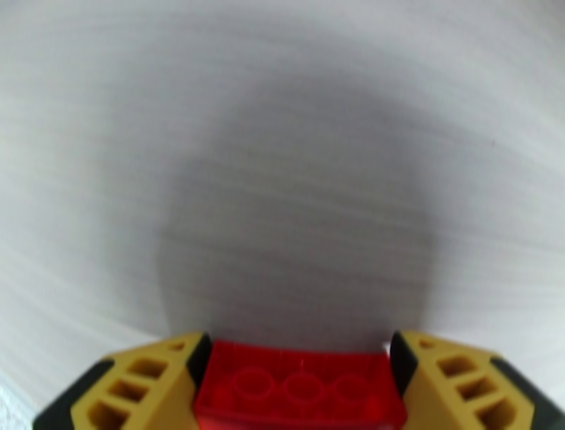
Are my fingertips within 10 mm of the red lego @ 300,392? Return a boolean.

false

